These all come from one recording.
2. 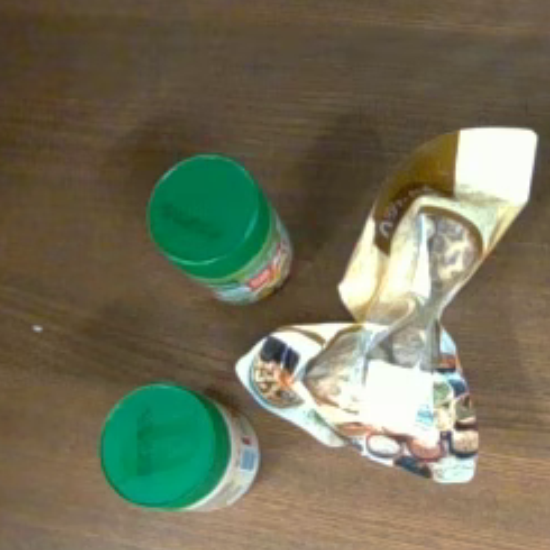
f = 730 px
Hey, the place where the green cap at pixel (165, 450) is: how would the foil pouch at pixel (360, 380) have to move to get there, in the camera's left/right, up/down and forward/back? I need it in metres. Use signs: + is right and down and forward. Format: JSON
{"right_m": -0.10, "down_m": 0.04, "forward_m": -0.02}

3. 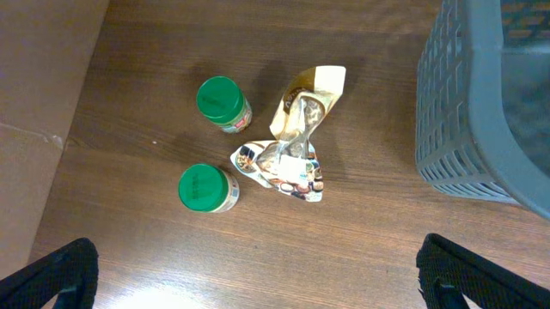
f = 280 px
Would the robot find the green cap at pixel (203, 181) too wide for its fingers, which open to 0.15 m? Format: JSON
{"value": false}

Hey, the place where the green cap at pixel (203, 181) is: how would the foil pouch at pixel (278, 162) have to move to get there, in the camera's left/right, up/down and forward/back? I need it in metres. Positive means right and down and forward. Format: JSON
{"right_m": -0.10, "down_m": 0.03, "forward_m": -0.02}

